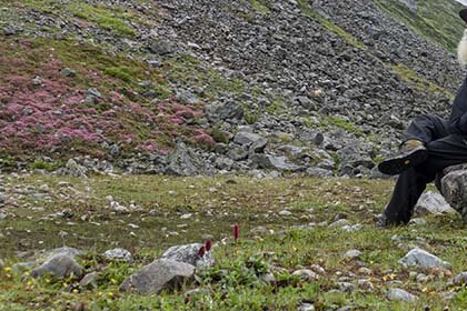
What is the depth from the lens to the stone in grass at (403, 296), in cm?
576.6
